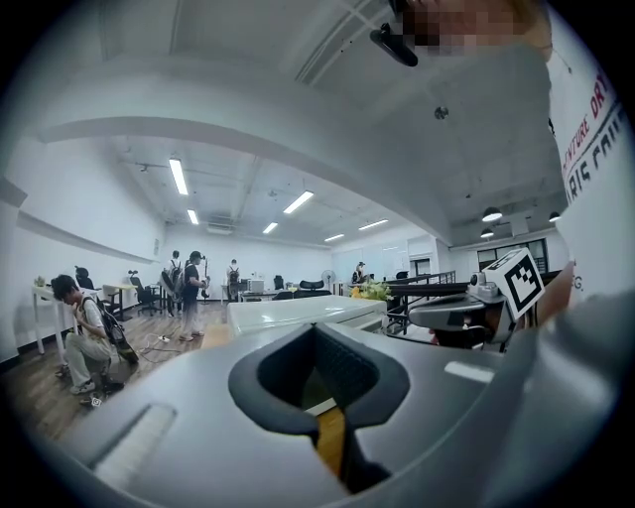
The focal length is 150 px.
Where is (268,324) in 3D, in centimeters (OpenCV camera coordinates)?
(-7.9, 12.6, 23.6)

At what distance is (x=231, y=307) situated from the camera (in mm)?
357

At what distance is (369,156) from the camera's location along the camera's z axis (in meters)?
1.799

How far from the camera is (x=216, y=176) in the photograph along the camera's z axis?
9.817ft

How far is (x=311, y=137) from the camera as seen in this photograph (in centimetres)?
128.0

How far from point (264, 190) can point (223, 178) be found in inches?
47.25

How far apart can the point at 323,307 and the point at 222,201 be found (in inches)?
203.60

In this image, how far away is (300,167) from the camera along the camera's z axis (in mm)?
1392

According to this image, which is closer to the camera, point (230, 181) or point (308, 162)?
point (308, 162)

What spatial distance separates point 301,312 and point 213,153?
3.493 meters

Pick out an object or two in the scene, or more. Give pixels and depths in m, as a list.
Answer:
- oven (298,312): 0.338 m

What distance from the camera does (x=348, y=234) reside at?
5908mm

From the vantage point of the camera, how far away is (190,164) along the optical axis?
2.416 m

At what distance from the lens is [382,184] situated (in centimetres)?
190.7

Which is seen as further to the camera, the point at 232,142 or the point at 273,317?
the point at 232,142

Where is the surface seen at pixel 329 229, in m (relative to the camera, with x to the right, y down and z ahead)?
(0.622, -0.870, 5.825)

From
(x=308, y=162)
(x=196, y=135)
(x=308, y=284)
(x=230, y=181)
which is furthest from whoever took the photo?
(x=230, y=181)

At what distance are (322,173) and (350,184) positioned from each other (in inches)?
16.25
